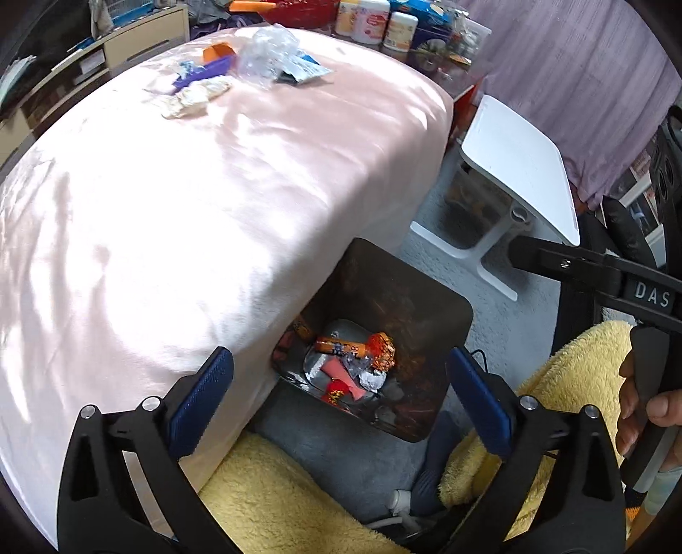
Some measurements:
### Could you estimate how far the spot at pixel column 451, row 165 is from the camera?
Roughly 807 millimetres from the viewpoint.

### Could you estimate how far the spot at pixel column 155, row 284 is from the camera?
Roughly 111 millimetres from the viewpoint.

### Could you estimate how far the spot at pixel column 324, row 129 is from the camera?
Roughly 181 millimetres from the viewpoint.

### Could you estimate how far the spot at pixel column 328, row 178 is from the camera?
Roughly 158 millimetres from the viewpoint.

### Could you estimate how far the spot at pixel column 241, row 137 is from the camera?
Roughly 166 millimetres from the viewpoint.

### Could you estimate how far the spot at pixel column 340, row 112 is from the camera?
Roughly 197 millimetres from the viewpoint.

